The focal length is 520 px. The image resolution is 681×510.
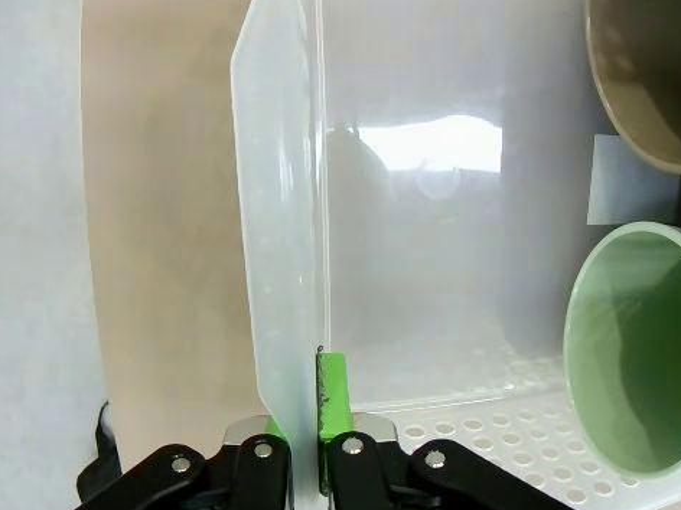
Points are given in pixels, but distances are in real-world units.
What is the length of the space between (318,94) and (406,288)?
3.04 inches

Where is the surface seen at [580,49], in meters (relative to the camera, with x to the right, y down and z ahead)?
(0.091, -0.075, 0.170)

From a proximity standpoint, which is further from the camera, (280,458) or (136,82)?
(136,82)

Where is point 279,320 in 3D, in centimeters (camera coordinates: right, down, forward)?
(-1.2, 1.3, 10.4)

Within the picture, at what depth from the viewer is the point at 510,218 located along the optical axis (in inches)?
7.41

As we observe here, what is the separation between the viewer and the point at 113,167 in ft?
0.572

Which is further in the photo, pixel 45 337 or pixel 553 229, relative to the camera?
pixel 45 337

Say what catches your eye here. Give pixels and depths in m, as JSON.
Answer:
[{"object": "brown cup", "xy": [675, 23], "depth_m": 0.148}, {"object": "mint cup", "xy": [644, 346], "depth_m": 0.179}]

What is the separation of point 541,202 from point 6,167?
3.717 feet

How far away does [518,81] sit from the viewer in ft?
0.571

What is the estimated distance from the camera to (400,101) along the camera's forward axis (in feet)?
0.567

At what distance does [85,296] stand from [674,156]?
116.4 cm

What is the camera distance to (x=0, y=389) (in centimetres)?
115.5

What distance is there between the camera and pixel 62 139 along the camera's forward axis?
0.961 metres

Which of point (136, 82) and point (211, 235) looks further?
point (211, 235)

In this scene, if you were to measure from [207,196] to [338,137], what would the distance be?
51 millimetres

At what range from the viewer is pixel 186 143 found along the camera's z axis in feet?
0.570

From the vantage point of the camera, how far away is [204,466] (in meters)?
0.096
